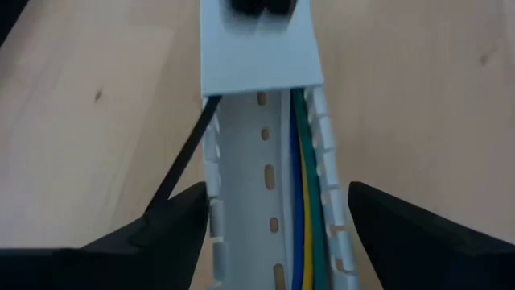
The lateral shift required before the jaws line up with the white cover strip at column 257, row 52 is 1 cm to the left.
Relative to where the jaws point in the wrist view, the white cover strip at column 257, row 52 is 6 cm up.
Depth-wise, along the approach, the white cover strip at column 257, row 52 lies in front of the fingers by 2 cm.
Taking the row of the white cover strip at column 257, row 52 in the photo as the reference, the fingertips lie below it.
